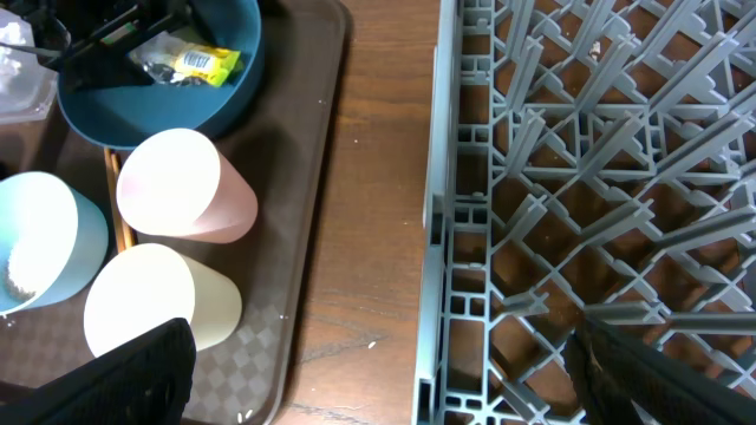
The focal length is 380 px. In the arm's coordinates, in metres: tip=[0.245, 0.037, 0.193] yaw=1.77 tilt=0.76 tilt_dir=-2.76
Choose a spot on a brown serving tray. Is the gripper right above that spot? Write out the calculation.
Brown serving tray: pixel (274, 145)
Where the gripper would land: (420, 342)
Error right in the picture: about -0.127 m
Error up in the picture: about 0.168 m
Picture right, in the arm's axes = (cos(yaw), sin(yaw)) = (cos(1.77), sin(1.77)) = (-0.198, 0.980)
Picture up, in the arm's axes = (-sin(yaw), cos(yaw)) = (-0.980, -0.198)
Move = error right * picture right + error up * picture up = -0.127 * (-0.198, 0.980) + 0.168 * (-0.980, -0.198) = (-0.139, -0.158) m
Target = tip + move = (0.245, 0.037) + (-0.139, -0.158) = (0.106, -0.121) m
Length of the move = sqrt((-0.139)^2 + (-0.158)^2) = 0.210 m
Lined up (within 0.02 m)? 0.210 >= 0.02, so no
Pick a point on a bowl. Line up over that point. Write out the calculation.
Bowl: pixel (116, 116)
Where the gripper would land: (420, 342)
Error right in the picture: about -0.289 m
Error up in the picture: about 0.206 m
Picture right, in the arm's axes = (cos(yaw), sin(yaw)) = (cos(1.77), sin(1.77)) = (-0.198, 0.980)
Picture up, in the arm's axes = (-sin(yaw), cos(yaw)) = (-0.980, -0.198)
Move = error right * picture right + error up * picture up = -0.289 * (-0.198, 0.980) + 0.206 * (-0.980, -0.198) = (-0.145, -0.324) m
Target = tip + move = (0.245, 0.037) + (-0.145, -0.324) = (0.100, -0.287) m
Length of the move = sqrt((-0.145)^2 + (-0.324)^2) = 0.355 m
Lined up before the move (within 0.02 m)? 0.355 >= 0.02, so no
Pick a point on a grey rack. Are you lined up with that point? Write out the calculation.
Grey rack: pixel (592, 207)
Where the gripper would land: (420, 342)
Error right in the picture: about 0.133 m
Error up in the picture: about 0.098 m
Picture right, in the arm's axes = (cos(yaw), sin(yaw)) = (cos(1.77), sin(1.77)) = (-0.198, 0.980)
Picture up, in the arm's axes = (-sin(yaw), cos(yaw)) = (-0.980, -0.198)
Move = error right * picture right + error up * picture up = 0.133 * (-0.198, 0.980) + 0.098 * (-0.980, -0.198) = (-0.122, 0.111) m
Target = tip + move = (0.245, 0.037) + (-0.122, 0.111) = (0.123, 0.148) m
Length of the move = sqrt((-0.122)^2 + 0.111^2) = 0.165 m
Lined up (within 0.02 m)? 0.165 >= 0.02, so no
